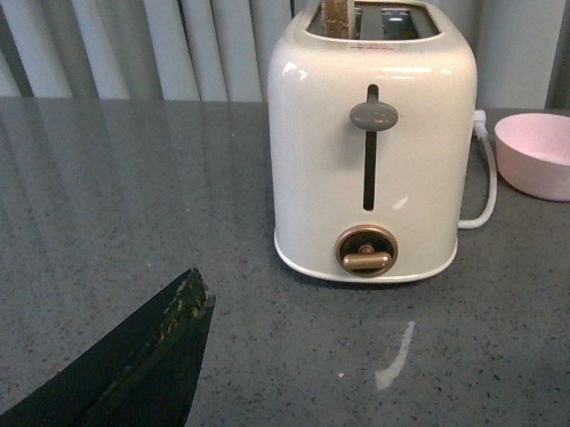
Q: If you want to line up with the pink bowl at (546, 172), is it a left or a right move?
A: right
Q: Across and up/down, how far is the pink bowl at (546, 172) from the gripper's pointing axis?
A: right: 6.4 inches and down: 4.8 inches
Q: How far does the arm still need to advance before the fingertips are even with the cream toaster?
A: 5.0 inches
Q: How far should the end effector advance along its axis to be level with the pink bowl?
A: 10.3 inches
